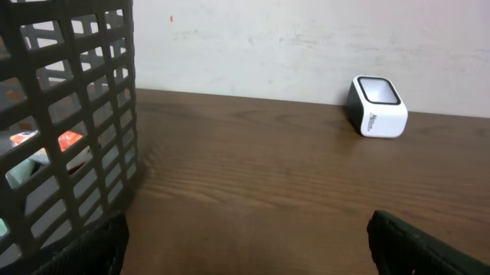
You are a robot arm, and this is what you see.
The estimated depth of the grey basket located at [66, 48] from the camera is 6 in.
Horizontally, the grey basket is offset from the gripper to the left.
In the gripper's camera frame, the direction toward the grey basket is up.
